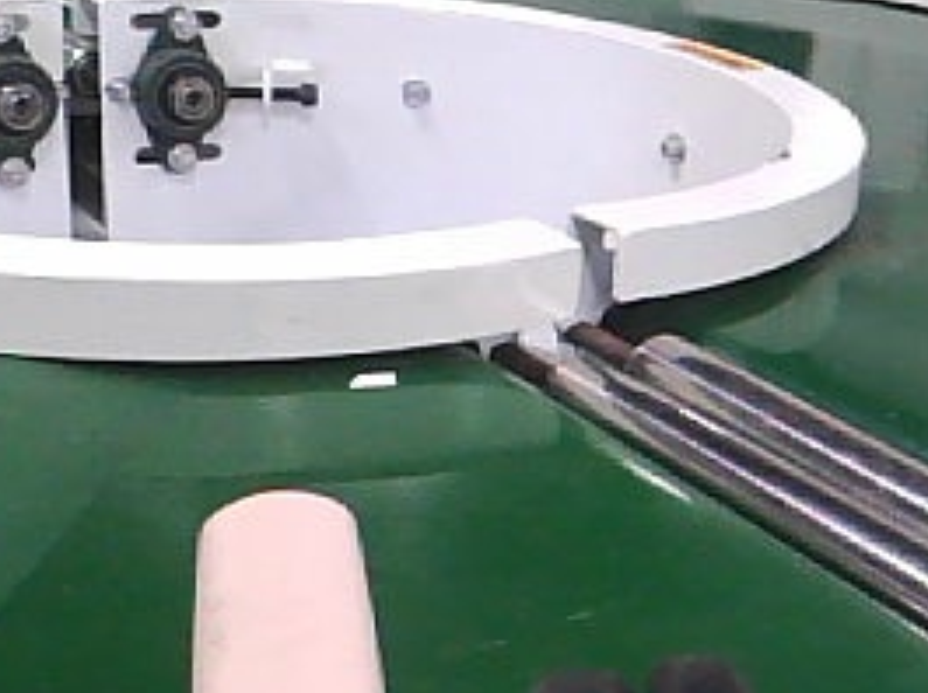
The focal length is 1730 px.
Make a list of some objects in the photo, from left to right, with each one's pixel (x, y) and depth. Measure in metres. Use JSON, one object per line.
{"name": "black round object", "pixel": [180, 96], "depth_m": 1.125}
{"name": "black metal valve", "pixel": [180, 96], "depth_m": 1.125}

